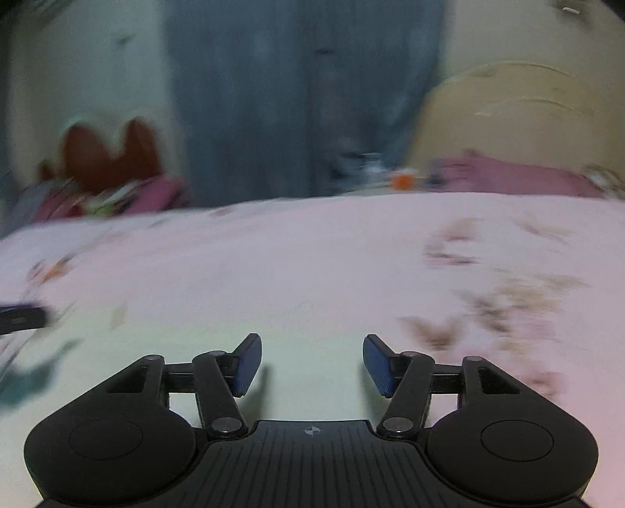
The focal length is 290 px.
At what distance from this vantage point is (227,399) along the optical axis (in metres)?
0.068

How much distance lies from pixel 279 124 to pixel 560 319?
1.319 meters

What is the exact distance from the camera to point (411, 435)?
0.054 m

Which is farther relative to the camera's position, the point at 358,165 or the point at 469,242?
the point at 358,165

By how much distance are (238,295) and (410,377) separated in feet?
0.680

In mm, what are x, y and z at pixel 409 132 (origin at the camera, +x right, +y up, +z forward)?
(437, 630, 1183)

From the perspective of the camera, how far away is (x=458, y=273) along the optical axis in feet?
0.841

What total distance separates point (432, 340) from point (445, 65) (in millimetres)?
1387

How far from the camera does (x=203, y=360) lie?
90 millimetres

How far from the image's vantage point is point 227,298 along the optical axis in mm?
260

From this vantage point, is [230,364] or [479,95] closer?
[230,364]

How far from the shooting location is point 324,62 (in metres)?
1.037

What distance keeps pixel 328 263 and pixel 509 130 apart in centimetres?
144.0

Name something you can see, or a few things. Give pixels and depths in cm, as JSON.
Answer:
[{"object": "curtain", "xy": [305, 98], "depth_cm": 114.5}]

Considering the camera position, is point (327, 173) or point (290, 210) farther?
point (327, 173)

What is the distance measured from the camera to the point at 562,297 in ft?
0.676

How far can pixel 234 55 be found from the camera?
1.033 meters

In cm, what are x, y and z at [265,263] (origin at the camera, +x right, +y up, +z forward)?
(-5.0, 0.6, 29.5)
